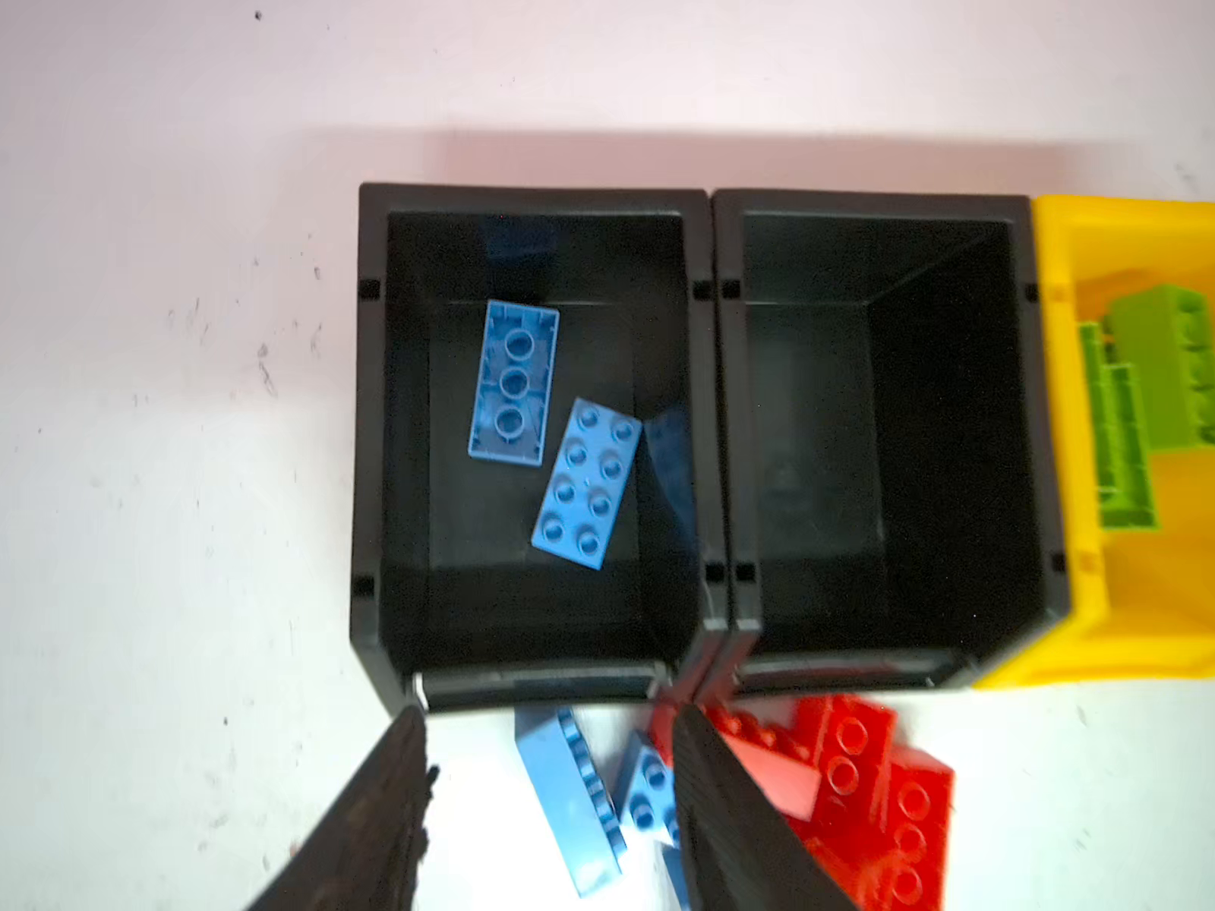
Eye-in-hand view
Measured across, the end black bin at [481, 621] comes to 119 millimeters.
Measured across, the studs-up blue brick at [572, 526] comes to 33 millimeters.
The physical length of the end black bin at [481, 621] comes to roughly 179 millimeters.
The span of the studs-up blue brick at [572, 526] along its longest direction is 64 millimeters.
